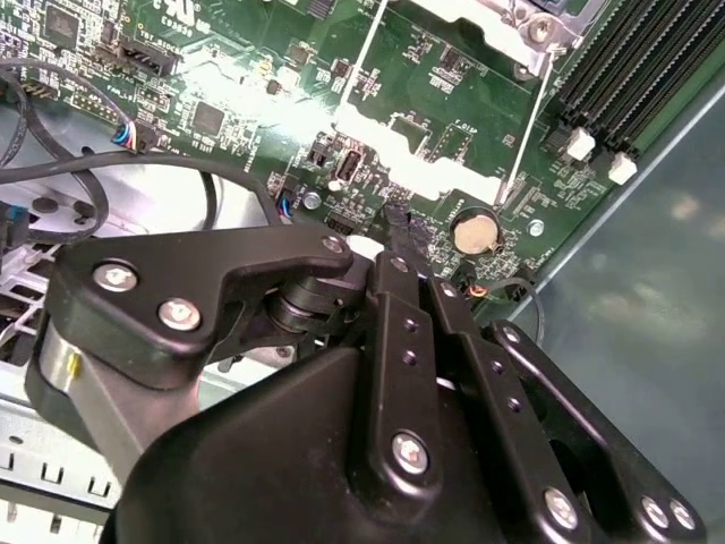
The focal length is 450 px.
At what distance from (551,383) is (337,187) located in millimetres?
111

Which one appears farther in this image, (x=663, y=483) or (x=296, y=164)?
(x=296, y=164)

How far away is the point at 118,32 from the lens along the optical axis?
16.3cm

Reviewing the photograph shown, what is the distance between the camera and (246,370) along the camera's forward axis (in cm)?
14.5

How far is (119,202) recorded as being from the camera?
0.218 m

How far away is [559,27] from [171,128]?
0.151m

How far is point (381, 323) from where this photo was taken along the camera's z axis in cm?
9.0

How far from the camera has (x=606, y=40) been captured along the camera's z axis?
15.7 centimetres

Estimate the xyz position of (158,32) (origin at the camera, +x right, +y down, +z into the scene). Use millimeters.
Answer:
(-74, -87, 163)

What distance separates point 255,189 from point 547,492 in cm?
14.7

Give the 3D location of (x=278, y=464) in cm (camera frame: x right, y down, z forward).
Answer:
(-1.1, 2.6, 5.9)

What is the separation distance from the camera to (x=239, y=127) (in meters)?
0.182

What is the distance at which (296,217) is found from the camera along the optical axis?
0.205 meters

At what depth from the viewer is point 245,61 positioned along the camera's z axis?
0.168 meters

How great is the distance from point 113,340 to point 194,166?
132 millimetres

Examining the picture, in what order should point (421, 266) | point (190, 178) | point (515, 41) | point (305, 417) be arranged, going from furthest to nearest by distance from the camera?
point (190, 178) > point (515, 41) > point (421, 266) > point (305, 417)

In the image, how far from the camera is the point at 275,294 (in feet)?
0.359

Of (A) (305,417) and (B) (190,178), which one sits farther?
(B) (190,178)

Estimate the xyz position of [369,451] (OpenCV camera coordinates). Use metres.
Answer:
(0.001, 0.025, 0.061)

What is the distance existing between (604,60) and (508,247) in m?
0.084

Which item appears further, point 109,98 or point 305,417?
point 109,98

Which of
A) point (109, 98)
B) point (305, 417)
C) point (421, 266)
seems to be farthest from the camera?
point (109, 98)

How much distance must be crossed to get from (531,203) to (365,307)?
122 millimetres
